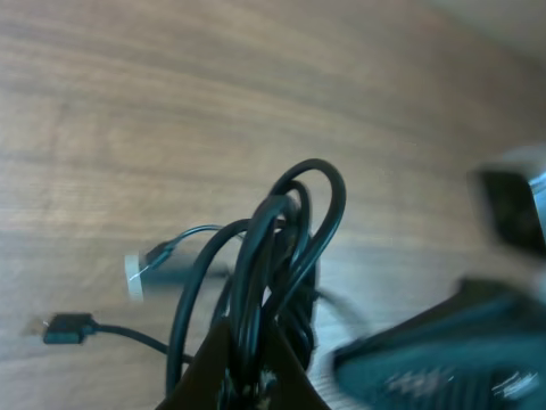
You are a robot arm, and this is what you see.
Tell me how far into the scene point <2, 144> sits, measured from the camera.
The camera sees point <2, 144> at a depth of 0.240 meters.
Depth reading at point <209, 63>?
Along the camera's viewing axis, point <209, 63> is 0.347 meters out.
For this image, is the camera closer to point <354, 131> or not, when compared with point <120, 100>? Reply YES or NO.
NO
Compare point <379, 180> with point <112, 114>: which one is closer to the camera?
Weighing point <379, 180> against point <112, 114> for camera distance, the nearer is point <112, 114>.
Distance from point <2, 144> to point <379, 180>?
The direct distance between point <379, 180> and point <2, 144> works out to 0.373 meters.
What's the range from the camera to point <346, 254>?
In this image, the depth of point <346, 254> is roughly 0.394 meters.
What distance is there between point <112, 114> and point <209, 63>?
The actual distance between point <112, 114> and point <209, 63> is close to 0.111 meters.
